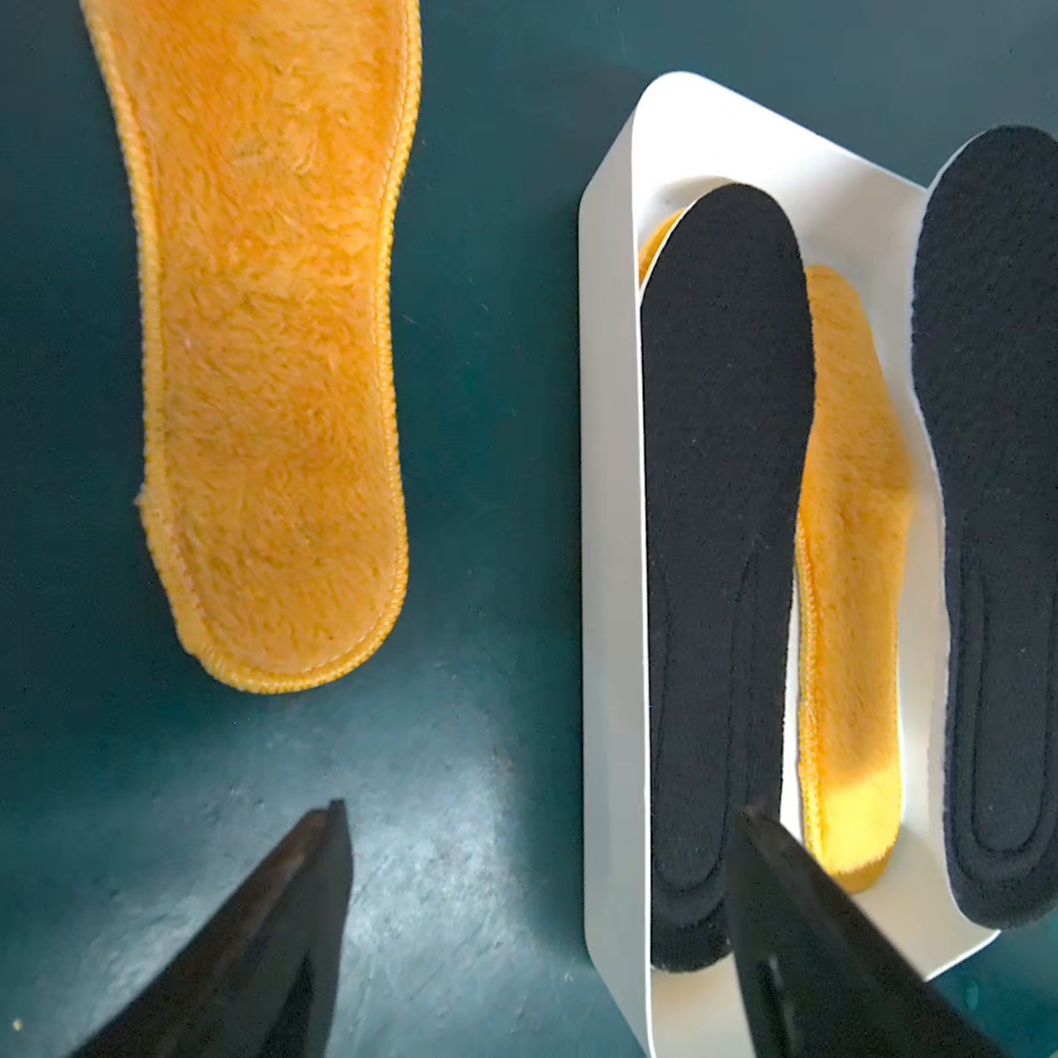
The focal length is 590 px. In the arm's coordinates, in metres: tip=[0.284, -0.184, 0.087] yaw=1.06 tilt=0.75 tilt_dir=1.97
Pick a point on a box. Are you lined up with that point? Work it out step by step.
Box: pixel (696, 141)
Spot straight below the gripper: (408, 740)
Error right in the picture ≈ 0.082 m
Error up in the picture ≈ 0.171 m
Picture right, in the arm's axes = (cos(yaw), sin(yaw)) = (cos(1.06), sin(1.06)) = (0.489, 0.872)
Picture up, in the arm's axes = (-sin(yaw), cos(yaw)) = (-0.872, 0.489)
Move = error right × picture right + error up × picture up = 0.082 × (0.489, 0.872) + 0.171 × (-0.872, 0.489) = (-0.109, 0.155) m
Goal = tip + move = (0.284, -0.184) + (-0.109, 0.155) = (0.175, -0.029) m
Distance to move = √((-0.109)² + 0.155²) = 0.189 m
Lined up (within 0.02 m)? 0.189 ≥ 0.02, so no
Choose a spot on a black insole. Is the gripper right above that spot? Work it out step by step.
Black insole: pixel (1013, 328)
Spot straight below the gripper: (408, 740)
Error right in the picture ≈ 0.161 m
Error up in the picture ≈ 0.111 m
Picture right, in the arm's axes = (cos(yaw), sin(yaw)) = (cos(1.06), sin(1.06)) = (0.489, 0.872)
Picture up, in the arm's axes = (-sin(yaw), cos(yaw)) = (-0.872, 0.489)
Move = error right × picture right + error up × picture up = 0.161 × (0.489, 0.872) + 0.111 × (-0.872, 0.489) = (-0.018, 0.195) m
Goal = tip + move = (0.284, -0.184) + (-0.018, 0.195) = (0.266, 0.011) m
Distance to move = √((-0.018)² + 0.195²) = 0.196 m
Lined up (within 0.02 m)? 0.196 ≥ 0.02, so no
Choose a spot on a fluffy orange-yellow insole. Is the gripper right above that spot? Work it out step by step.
Fluffy orange-yellow insole: pixel (261, 93)
Spot straight below the gripper: (408, 740)
Error right in the picture ≈ -0.043 m
Error up in the picture ≈ 0.152 m
Picture right, in the arm's axes = (cos(yaw), sin(yaw)) = (cos(1.06), sin(1.06)) = (0.489, 0.872)
Picture up, in the arm's axes = (-sin(yaw), cos(yaw)) = (-0.872, 0.489)
Move = error right × picture right + error up × picture up = -0.043 × (0.489, 0.872) + 0.152 × (-0.872, 0.489) = (-0.154, 0.037) m
Goal = tip + move = (0.284, -0.184) + (-0.154, 0.037) = (0.130, -0.147) m
Distance to move = √((-0.154)² + 0.037²) = 0.158 m
Lined up (within 0.02 m)? 0.158 ≥ 0.02, so no
